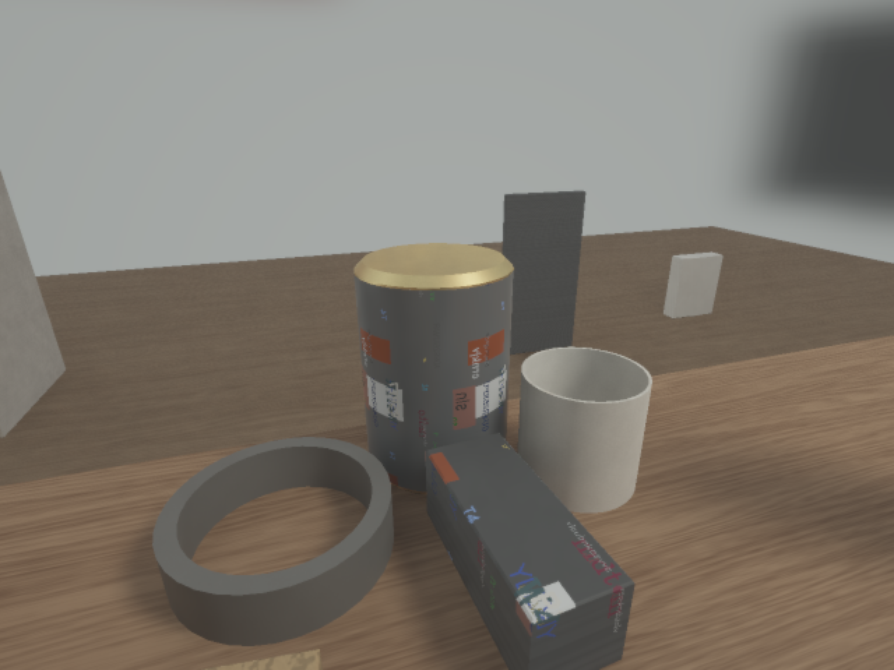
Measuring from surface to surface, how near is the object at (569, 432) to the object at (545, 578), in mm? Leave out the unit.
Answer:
15
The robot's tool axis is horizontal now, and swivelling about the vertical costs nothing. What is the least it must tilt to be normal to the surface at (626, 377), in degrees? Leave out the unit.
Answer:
0
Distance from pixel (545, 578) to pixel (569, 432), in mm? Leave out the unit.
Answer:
75
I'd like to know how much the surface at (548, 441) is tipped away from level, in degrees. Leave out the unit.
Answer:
90
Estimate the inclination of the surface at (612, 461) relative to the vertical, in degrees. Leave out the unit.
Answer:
0
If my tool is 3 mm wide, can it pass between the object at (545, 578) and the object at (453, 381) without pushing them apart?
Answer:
Yes
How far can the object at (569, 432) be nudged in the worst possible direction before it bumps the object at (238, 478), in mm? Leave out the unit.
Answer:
67
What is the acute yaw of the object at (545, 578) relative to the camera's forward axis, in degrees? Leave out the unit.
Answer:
22
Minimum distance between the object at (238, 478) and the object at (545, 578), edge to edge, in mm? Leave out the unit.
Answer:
17
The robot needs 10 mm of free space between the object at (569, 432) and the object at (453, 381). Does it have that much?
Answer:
No
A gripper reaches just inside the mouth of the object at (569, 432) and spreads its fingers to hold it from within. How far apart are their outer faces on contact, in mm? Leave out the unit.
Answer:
57
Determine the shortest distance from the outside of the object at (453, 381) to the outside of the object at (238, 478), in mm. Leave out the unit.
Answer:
7
